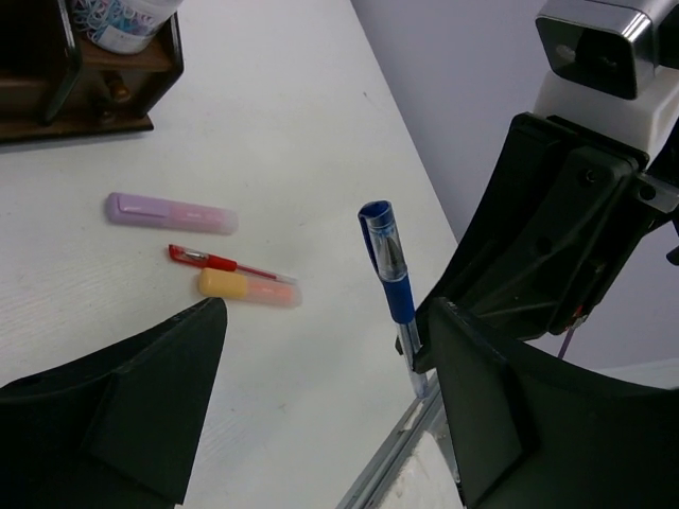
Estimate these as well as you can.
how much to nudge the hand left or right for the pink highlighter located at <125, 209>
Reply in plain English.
Estimate: 0.163 metres to the left.
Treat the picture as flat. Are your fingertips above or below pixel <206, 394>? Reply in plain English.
In the picture, the fingertips are above pixel <206, 394>.
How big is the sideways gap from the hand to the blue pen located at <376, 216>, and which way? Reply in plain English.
That's 0.016 metres to the right.
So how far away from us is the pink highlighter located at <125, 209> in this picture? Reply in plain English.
The pink highlighter located at <125, 209> sits about 0.321 metres away.
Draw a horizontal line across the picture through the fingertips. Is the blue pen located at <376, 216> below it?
No.
